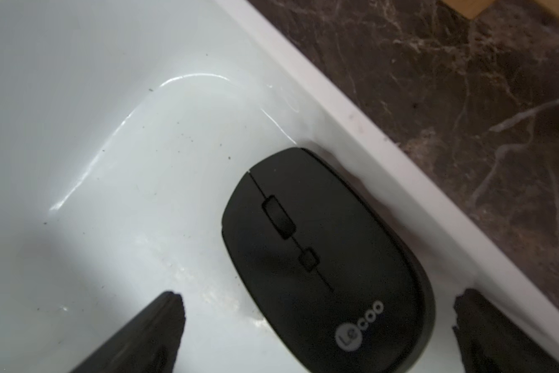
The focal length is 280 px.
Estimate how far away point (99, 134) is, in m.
0.138
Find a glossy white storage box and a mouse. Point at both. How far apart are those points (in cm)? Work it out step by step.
Glossy white storage box: at (48, 47), depth ≈ 9.5 cm
Mouse: at (325, 270), depth ≈ 10.4 cm
Gap in the image plane ≈ 12.0 cm
Depth gap = 10.4 - 9.5 = 0.9 cm
Straight-line distance = √(gap in the image plane² + depth gap²) = √(12.0² + 0.9²) = 12.0 cm
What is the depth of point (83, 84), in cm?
11.5
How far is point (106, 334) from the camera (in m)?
0.137
